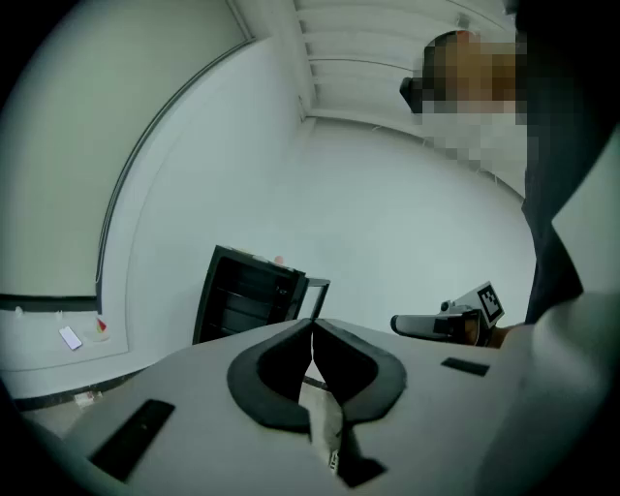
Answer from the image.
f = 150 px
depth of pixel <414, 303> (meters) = 1.09
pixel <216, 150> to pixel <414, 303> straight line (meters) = 1.90
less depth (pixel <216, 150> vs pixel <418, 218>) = pixel <216, 150>
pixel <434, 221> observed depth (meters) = 1.14
